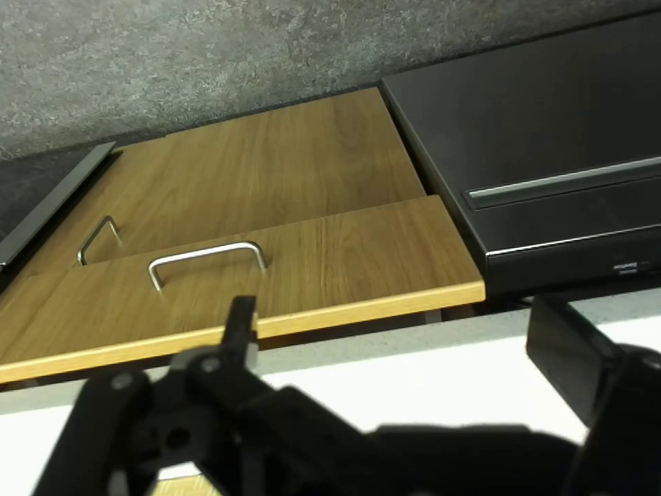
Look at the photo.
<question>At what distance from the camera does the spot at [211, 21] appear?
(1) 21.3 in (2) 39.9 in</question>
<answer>2</answer>
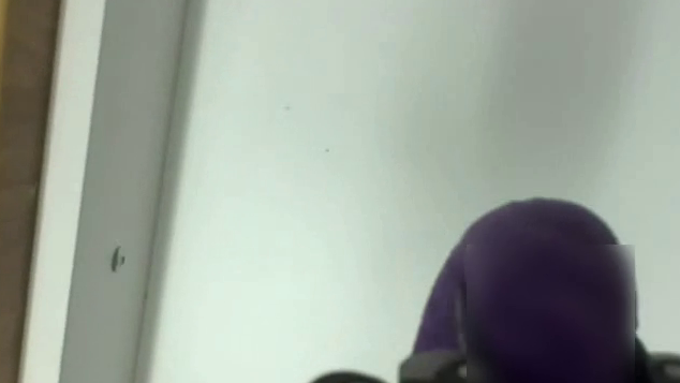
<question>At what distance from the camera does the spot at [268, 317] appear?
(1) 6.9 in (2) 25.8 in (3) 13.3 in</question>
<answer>3</answer>
